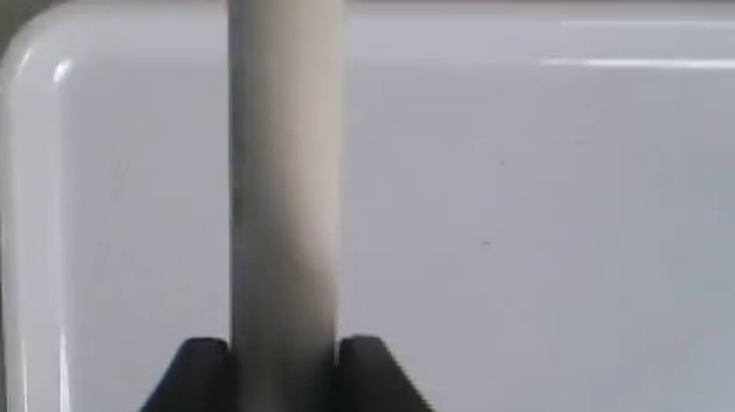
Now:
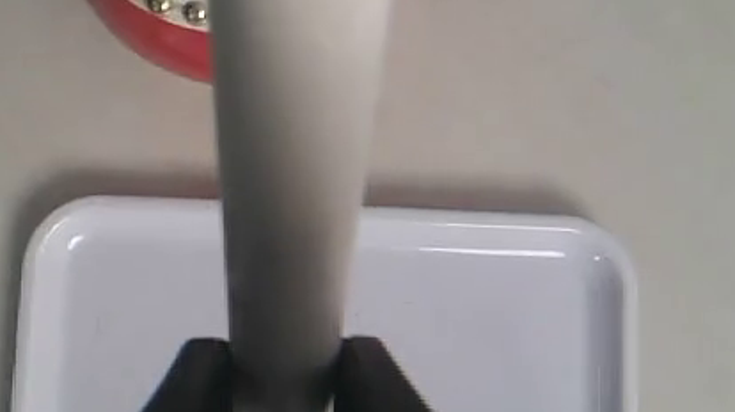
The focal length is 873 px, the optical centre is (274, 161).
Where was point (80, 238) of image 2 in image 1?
[68, 65]
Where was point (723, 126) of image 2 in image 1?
out of view
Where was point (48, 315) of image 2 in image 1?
[38, 169]
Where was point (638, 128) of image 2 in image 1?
out of view
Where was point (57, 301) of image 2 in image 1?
[49, 149]
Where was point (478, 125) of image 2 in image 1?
out of view
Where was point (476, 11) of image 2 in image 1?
out of view
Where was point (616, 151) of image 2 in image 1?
out of view
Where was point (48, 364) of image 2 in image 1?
[47, 235]
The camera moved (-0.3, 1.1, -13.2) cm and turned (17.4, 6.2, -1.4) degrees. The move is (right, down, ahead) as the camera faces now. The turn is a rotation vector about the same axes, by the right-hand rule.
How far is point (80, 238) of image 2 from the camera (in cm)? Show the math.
In image 1: (68, 65)
Lens distortion: small
With the camera's turn undone = (68, 65) rotated by (-17.4, -6.2, 1.4) degrees = (-39, 328)
Parallax in x = -39 - 80 = -119 px
Pixels from centre = -39 - 274 = -313 px
Depth = (focal length * move right - pixels from centre * move ahead) / parallax = (873 * (-0.3) - (-313) * (-13.2)) / (-119) = (-261.9 - 4131.6) / (-119) = -4393.5 / (-119) = 36.9 cm
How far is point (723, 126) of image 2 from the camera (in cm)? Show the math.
In image 1: out of view, so can't triangulate
Estimated depth ≈ 39.2 cm
